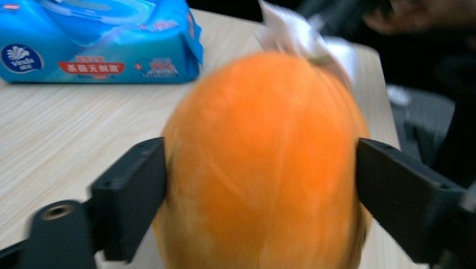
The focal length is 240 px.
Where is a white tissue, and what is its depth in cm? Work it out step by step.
Pixel: (287, 35)
Edges: (264, 21), (355, 60)
Apparent size = sqrt((355 - 264)**2 + (60 - 21)**2) = 99 px
True size ~ 5.5 cm
Depth = focal length * true size / apparent size = 240 * 5.5 / 99 = 13.3 cm
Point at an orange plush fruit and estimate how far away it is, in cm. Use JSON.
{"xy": [262, 210], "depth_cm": 7.8}
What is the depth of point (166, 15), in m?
0.274
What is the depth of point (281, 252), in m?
0.076
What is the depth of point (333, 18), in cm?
13.9
